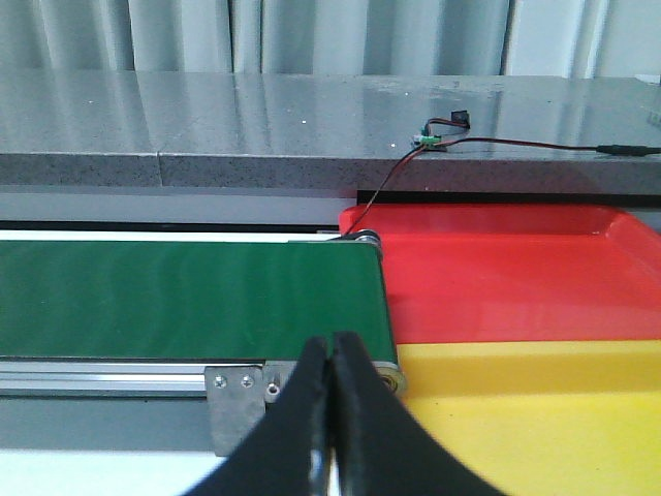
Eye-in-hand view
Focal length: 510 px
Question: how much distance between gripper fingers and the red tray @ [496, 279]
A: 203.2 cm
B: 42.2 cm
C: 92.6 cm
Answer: B

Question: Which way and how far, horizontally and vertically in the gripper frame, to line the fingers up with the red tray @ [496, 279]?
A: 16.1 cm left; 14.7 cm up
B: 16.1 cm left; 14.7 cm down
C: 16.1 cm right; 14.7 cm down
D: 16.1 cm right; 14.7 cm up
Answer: C

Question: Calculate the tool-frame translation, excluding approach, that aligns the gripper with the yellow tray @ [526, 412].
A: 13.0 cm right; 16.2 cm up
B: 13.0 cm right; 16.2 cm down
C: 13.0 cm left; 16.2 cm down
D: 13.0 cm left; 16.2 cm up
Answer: B

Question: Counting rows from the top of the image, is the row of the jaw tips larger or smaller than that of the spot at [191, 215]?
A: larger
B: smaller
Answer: A

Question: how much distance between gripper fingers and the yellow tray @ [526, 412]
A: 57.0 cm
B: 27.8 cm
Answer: B

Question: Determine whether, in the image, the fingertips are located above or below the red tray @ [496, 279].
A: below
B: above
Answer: A

